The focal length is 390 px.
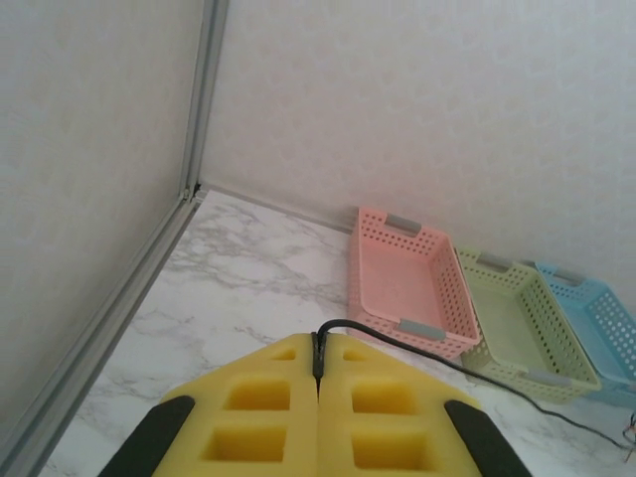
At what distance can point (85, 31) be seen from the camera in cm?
33.5

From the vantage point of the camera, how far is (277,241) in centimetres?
77.6

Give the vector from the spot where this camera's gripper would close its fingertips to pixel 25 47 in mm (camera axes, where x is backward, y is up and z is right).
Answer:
(-176, 164, -207)

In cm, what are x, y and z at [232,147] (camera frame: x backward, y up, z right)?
(-81.2, 18.9, -17.7)

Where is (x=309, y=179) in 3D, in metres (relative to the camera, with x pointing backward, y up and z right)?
(-0.836, 0.125, -0.014)

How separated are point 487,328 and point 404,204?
306mm

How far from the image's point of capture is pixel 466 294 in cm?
70.2

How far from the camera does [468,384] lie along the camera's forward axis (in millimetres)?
656

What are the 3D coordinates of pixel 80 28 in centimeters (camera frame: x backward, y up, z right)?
(-32.7, 17.9, -20.1)

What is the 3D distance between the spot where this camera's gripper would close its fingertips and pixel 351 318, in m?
0.564

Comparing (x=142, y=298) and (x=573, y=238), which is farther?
(x=573, y=238)

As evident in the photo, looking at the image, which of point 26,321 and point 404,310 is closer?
point 26,321

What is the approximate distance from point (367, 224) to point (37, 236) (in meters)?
0.601

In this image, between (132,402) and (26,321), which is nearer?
(26,321)

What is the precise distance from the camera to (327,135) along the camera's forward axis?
76.9cm

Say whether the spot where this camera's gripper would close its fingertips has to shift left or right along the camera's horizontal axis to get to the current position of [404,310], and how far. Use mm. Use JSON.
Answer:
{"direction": "right", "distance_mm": 168}

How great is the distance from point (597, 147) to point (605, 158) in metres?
0.032

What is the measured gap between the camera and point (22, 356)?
406 millimetres

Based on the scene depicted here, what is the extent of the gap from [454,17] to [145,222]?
0.627 meters

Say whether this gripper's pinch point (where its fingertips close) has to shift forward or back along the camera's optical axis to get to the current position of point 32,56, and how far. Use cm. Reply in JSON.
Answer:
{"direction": "forward", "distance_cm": 18.6}

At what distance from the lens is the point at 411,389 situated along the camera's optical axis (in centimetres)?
6.8

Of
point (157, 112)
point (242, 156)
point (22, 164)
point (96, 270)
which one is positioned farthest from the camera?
point (242, 156)

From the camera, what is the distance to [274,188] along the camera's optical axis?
2.825 feet

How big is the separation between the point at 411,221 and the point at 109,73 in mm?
622

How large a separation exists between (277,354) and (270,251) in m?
0.671

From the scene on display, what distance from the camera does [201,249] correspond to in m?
0.693

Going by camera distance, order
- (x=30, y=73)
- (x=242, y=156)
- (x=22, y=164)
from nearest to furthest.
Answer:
1. (x=30, y=73)
2. (x=22, y=164)
3. (x=242, y=156)
